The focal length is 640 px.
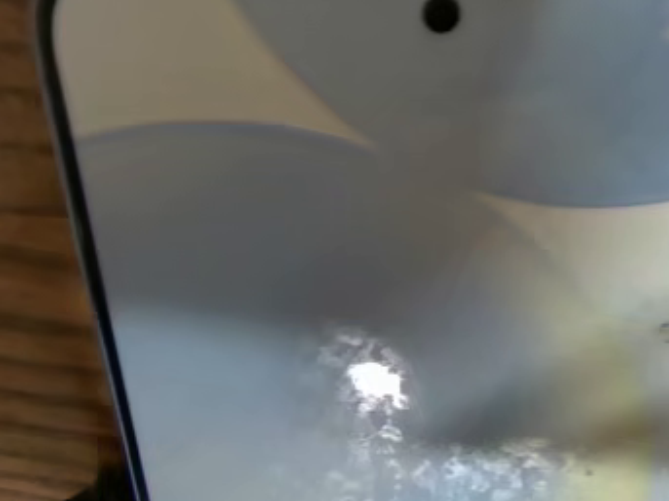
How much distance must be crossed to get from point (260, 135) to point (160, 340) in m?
0.03

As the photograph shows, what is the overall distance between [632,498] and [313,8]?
71 millimetres

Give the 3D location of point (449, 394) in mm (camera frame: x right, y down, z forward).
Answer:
(14, 17, 75)

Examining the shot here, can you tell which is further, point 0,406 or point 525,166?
point 0,406

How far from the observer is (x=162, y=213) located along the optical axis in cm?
7.0

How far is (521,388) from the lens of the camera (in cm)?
7.3

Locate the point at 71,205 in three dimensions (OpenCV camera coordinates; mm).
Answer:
(-29, -5, 76)

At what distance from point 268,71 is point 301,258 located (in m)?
0.02

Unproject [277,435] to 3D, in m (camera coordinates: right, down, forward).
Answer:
(-0.007, 0.024, 0.081)

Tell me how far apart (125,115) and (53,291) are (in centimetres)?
2.8

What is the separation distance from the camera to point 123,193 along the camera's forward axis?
0.230 feet

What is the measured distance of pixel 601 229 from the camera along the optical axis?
0.210 feet

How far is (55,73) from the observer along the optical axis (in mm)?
66

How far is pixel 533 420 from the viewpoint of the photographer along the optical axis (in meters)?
0.07

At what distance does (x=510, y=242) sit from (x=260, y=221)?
0.03 metres

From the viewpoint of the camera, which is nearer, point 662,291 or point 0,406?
point 662,291

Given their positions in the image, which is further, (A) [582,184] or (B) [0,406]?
(B) [0,406]

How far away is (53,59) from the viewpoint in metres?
0.07

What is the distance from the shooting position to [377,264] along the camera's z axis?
69 millimetres

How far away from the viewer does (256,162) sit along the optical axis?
66 millimetres
